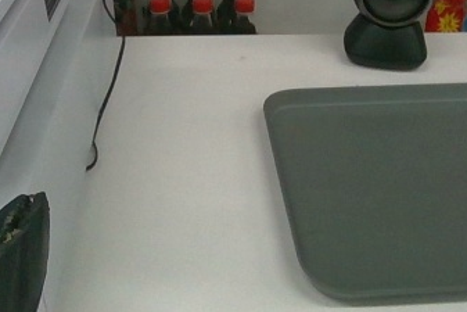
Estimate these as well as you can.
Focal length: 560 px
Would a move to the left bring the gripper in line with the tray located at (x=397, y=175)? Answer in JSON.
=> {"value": false}
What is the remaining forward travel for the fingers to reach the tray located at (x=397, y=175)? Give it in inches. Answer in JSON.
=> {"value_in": 12.0}
